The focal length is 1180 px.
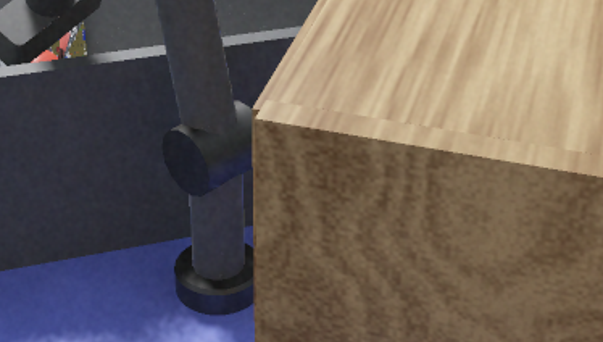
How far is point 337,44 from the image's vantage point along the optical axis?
1.655ft

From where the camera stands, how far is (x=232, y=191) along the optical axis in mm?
1181

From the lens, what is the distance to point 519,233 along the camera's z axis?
1.476 feet

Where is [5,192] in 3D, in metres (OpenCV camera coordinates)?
(-0.311, 0.022, 1.244)

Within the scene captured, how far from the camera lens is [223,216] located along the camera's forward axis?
1.192 metres

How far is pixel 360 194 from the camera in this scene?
1.513 feet

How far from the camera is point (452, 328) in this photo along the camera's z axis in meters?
0.486

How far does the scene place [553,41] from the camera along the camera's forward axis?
1.671ft

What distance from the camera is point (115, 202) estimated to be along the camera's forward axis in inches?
50.90

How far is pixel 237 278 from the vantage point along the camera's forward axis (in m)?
1.241

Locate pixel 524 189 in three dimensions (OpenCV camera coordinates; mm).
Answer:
(83, 7, 438)

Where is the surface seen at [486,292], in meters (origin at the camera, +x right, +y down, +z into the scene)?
(0.073, 0.048, 0.471)
